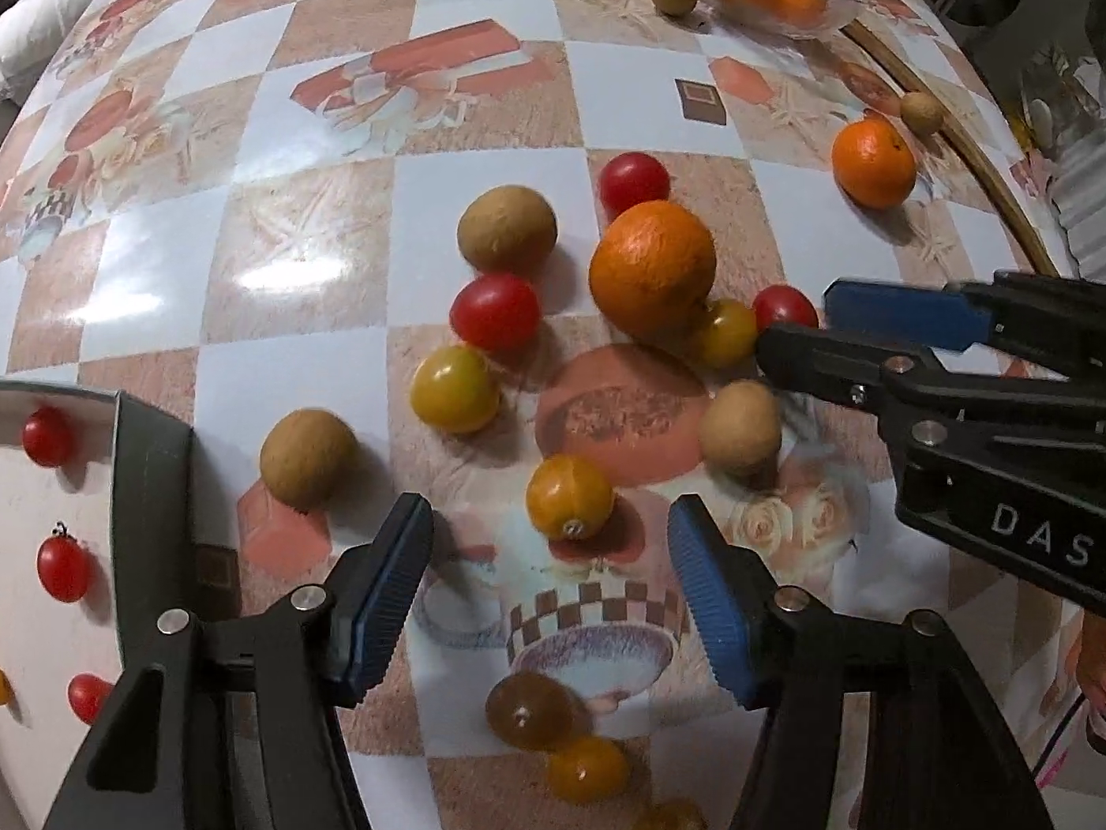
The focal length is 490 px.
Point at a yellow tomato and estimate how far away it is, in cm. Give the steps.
Pixel: (453, 384)
Endpoints: (432, 353), (472, 432)
Apparent size = √((472 - 432)² + (432 - 353)²) = 89 px
True size ≈ 2.2 cm
Depth = focal length × true size / apparent size = 490 × 2.2 / 89 = 12.1 cm
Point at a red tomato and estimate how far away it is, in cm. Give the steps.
Pixel: (496, 313)
Endpoints: (459, 293), (535, 331)
Apparent size = √((535 - 459)² + (331 - 293)²) = 85 px
True size ≈ 2.2 cm
Depth = focal length × true size / apparent size = 490 × 2.2 / 85 = 12.7 cm
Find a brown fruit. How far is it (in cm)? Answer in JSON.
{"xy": [304, 452], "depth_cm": 10.3}
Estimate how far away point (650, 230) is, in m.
0.114
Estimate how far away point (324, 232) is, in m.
0.140
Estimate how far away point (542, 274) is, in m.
0.144
